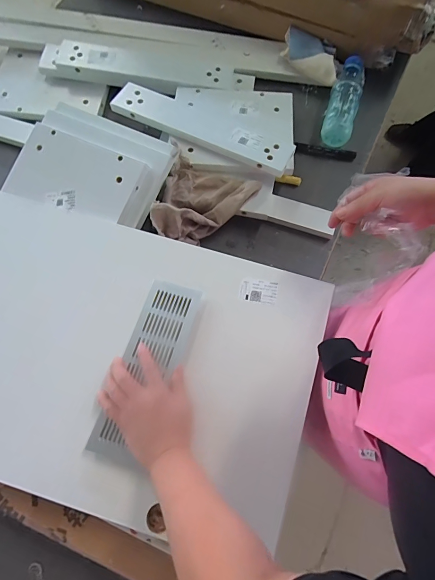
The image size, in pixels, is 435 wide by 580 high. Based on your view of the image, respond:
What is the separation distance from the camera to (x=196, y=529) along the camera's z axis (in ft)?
1.026

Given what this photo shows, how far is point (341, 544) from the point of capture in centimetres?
105.2

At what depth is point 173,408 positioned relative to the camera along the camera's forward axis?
44.3 centimetres

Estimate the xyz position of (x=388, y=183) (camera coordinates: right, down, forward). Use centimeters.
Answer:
(21.2, -13.2, 41.5)

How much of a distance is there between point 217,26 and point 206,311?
69.6 centimetres

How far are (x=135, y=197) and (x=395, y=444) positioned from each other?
0.524 metres

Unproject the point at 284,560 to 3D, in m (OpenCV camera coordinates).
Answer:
(0.205, 0.811, 1.022)

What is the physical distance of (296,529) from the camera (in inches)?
42.37

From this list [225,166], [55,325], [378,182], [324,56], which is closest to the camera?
[378,182]

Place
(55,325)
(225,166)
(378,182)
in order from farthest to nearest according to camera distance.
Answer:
(225,166) > (55,325) > (378,182)

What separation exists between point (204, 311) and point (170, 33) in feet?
2.178

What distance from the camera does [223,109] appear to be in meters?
0.701

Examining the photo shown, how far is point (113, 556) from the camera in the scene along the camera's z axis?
47.6 centimetres

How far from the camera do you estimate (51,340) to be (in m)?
0.576

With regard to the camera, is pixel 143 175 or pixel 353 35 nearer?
pixel 143 175

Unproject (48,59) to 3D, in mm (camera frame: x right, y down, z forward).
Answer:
(-350, -484, 757)

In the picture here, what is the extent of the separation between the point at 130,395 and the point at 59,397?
6.25 inches

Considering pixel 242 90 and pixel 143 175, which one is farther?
pixel 242 90

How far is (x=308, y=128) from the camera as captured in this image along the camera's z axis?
0.717m

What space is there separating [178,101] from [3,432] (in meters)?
0.644

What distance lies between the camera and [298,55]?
0.739 meters

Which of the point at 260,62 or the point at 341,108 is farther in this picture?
the point at 260,62

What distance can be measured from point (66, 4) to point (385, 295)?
978 millimetres
